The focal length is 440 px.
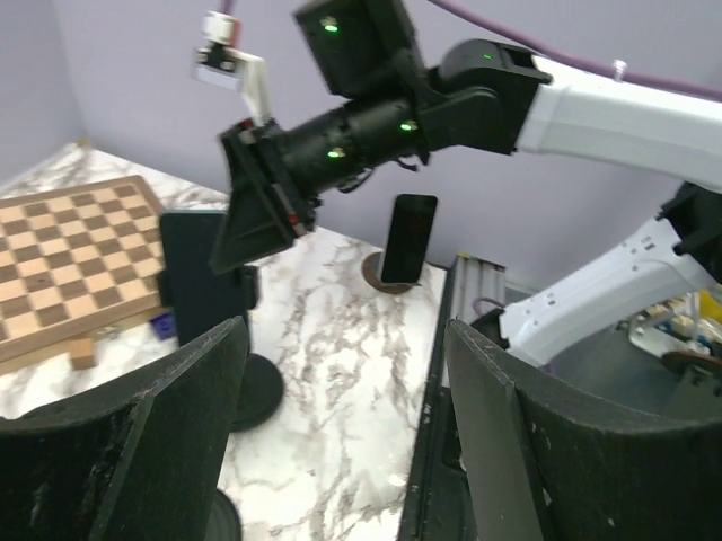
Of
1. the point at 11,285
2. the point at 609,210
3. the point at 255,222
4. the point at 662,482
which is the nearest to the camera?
the point at 662,482

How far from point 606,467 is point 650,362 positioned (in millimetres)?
818

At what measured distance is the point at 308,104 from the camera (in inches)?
27.63

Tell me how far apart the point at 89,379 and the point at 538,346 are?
1.662 ft

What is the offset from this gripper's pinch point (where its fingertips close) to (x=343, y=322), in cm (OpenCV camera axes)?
(-2.4, 5.1, 50.3)

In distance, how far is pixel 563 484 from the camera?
0.064 meters

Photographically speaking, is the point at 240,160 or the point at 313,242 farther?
the point at 313,242

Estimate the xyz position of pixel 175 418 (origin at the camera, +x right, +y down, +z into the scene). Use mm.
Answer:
(-41, 31, 96)

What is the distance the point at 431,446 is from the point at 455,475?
0.137 feet

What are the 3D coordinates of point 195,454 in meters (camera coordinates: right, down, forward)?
(-0.041, 0.043, 0.107)

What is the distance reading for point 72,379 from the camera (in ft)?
1.649

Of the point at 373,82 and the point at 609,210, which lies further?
the point at 609,210

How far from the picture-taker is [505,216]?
2.458ft

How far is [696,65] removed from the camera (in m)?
0.555

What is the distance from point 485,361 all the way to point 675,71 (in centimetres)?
65.6

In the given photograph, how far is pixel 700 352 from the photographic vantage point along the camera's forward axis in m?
0.716

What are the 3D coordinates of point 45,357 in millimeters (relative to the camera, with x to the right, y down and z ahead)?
(-371, 96, 509)

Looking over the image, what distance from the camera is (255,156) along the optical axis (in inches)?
12.37

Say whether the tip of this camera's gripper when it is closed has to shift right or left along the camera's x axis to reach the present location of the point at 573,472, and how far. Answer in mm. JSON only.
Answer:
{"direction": "right", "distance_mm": 36}

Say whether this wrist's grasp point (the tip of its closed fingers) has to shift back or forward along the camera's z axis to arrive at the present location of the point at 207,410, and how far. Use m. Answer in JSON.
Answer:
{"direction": "back", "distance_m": 0.035}

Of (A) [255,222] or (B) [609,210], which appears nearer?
(A) [255,222]

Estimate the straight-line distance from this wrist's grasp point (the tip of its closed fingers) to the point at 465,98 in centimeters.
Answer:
20.6

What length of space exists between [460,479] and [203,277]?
1.240ft

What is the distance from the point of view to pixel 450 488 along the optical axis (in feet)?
1.686

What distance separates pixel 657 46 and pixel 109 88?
0.842 meters

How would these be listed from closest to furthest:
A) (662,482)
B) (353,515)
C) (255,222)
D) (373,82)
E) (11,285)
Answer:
(662,482), (373,82), (255,222), (353,515), (11,285)

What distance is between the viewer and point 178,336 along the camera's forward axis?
0.405 meters
